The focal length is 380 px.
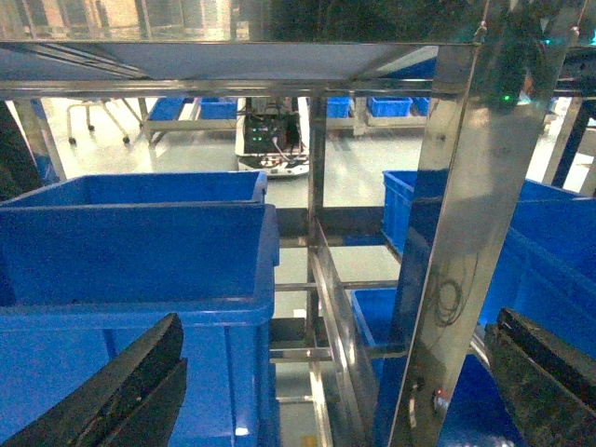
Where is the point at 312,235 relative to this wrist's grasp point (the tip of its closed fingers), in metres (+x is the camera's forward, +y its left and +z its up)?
(0.911, -0.007, 0.017)

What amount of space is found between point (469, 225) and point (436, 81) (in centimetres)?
6.9

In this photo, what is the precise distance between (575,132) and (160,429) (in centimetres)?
117.6

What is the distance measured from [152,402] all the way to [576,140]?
1.184m

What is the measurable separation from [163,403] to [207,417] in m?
0.312

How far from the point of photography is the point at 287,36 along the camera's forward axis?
0.444ft

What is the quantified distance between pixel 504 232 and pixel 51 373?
0.365 metres

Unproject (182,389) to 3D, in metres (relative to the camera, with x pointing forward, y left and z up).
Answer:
(0.100, 0.033, -0.042)

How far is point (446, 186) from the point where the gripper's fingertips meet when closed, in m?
0.099

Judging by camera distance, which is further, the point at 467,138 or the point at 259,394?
the point at 259,394

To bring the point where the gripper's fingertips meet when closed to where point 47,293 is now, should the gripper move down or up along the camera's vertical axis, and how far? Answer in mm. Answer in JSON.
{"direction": "down", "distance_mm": 80}

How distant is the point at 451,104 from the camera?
0.156 metres

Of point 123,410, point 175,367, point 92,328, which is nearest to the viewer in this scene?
point 123,410

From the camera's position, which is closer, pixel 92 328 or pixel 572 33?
pixel 572 33

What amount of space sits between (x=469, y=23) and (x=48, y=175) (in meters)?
1.082

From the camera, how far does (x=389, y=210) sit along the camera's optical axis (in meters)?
0.984

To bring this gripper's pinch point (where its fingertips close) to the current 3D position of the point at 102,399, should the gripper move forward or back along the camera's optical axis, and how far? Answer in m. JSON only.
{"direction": "back", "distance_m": 0.032}

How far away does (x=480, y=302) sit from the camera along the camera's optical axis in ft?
0.689

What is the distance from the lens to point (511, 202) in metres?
0.174

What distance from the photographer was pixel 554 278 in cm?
40.9

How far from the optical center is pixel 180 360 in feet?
0.322

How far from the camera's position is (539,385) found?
0.273 feet

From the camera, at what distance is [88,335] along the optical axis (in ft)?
1.006

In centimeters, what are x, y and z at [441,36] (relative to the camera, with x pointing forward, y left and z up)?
(13.8, -5.0, 7.3)

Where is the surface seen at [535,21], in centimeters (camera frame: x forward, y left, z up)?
(13.5, -8.2, 7.6)

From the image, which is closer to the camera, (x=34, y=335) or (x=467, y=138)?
(x=467, y=138)

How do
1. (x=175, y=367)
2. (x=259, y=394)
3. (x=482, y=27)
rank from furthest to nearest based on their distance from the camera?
(x=259, y=394) → (x=482, y=27) → (x=175, y=367)
